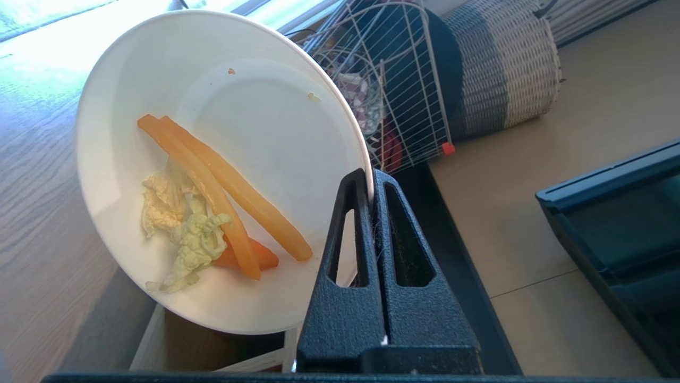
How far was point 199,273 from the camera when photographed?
159 mm

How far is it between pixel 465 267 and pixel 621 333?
0.30 m

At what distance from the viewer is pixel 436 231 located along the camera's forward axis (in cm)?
91.6

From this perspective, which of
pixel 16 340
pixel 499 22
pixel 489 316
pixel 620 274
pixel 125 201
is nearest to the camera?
pixel 125 201

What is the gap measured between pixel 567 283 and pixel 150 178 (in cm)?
77.2

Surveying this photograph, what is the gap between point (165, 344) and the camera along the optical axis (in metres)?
0.59

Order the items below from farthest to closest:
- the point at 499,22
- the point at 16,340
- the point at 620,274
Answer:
the point at 499,22, the point at 620,274, the point at 16,340

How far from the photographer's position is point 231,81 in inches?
5.90

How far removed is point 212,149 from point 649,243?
753 mm

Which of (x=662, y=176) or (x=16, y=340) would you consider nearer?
(x=16, y=340)

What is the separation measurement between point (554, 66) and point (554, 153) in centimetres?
22.5

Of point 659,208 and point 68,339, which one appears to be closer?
point 68,339

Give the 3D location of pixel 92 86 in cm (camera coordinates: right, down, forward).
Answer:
(-9.4, -4.0, 12.7)

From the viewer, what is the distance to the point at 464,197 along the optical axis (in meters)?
0.94

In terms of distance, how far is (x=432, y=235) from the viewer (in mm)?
913

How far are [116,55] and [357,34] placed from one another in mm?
799

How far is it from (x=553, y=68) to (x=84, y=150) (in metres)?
1.04

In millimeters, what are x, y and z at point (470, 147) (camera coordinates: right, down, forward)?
(391, -141, 1039)

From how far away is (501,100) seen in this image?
3.028 ft

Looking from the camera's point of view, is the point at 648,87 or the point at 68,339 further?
the point at 648,87

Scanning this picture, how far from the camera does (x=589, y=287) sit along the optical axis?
0.65 metres

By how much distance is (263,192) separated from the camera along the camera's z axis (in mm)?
167

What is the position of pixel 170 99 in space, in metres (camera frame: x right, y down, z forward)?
(-0.077, -0.042, 0.153)
